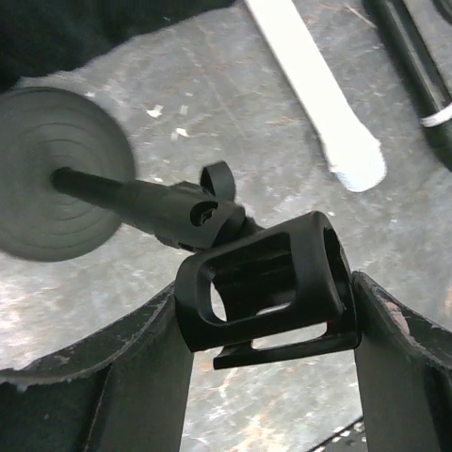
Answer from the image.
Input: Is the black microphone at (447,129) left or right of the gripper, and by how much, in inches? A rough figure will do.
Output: right: 7 in
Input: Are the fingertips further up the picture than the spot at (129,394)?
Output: yes
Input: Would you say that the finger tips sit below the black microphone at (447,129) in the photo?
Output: yes
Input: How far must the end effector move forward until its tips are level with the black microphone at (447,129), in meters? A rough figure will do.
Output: approx. 0.25 m
